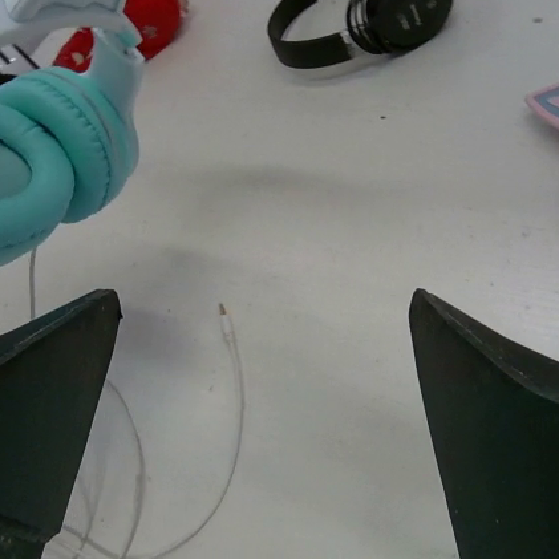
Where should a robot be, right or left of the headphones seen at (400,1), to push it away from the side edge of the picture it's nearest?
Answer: right
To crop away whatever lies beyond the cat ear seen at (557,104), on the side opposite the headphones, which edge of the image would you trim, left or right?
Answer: right
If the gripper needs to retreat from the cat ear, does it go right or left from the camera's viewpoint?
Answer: left
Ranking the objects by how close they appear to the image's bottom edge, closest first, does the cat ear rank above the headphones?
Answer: yes
